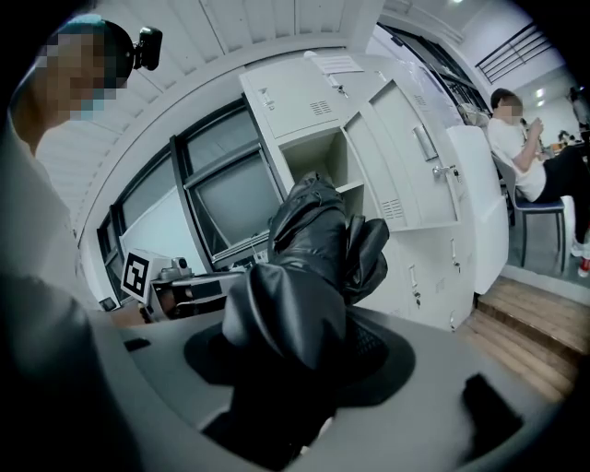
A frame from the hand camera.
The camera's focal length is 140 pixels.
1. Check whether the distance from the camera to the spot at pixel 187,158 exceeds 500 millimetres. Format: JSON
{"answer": true}
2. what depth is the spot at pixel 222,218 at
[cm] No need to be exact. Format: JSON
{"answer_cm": 134}
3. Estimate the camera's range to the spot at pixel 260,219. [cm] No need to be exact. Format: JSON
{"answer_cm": 133}
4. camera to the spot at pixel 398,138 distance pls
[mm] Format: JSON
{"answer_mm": 286}
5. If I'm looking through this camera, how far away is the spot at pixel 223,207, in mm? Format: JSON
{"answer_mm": 1311}
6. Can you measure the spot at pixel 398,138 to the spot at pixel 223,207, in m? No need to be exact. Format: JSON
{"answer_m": 1.45}
